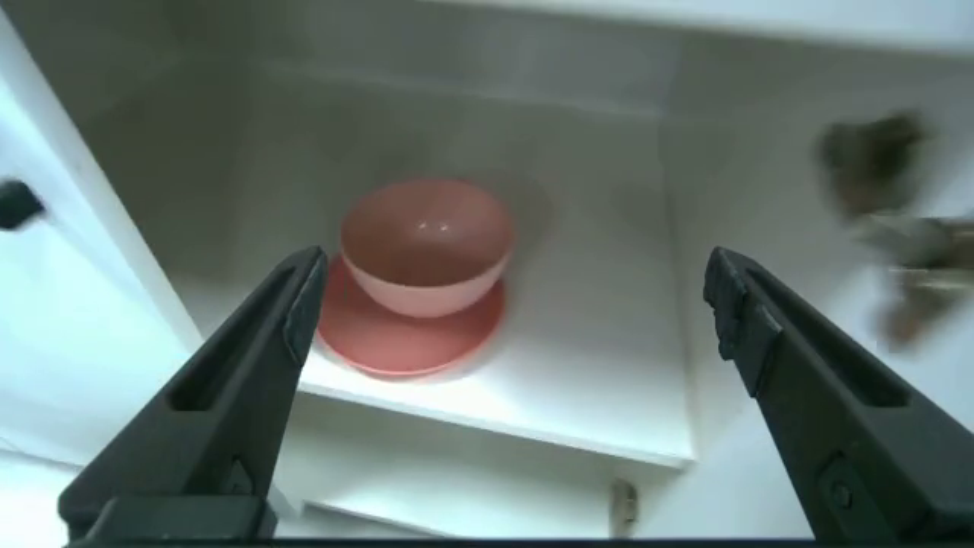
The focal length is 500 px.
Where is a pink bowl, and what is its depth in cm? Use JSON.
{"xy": [428, 233], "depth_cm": 43.8}
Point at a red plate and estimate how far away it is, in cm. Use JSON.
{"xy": [393, 344], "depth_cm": 37.8}
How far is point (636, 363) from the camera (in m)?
0.383
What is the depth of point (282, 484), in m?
0.585
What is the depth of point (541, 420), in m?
0.357
